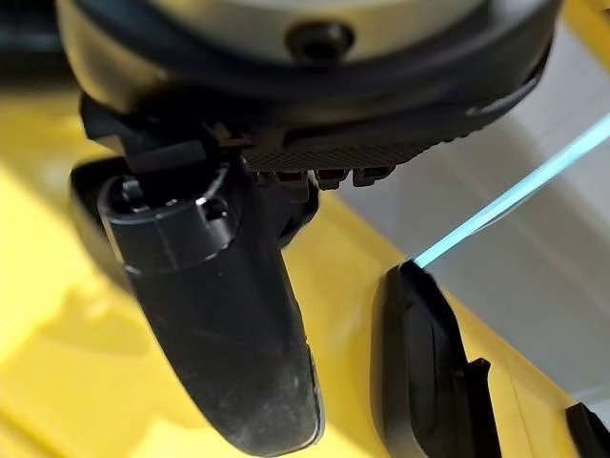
The scene depth at the spot at pixel 239,352 is 64 mm.
In terms of distance to the camera, between the spot at pixel 111,287 and the spot at pixel 239,418 the larger belongs to the spot at pixel 111,287.
The distance from the camera to the spot at pixel 83,309 exceeds that to the spot at pixel 303,342 by 130 mm.
The distance between the lens and the spot at pixel 223,366 is 65 mm.
The spot at pixel 199,366 sits 64 mm from the camera.
The spot at pixel 223,366 and the spot at pixel 199,366 sit about 5 mm from each other.
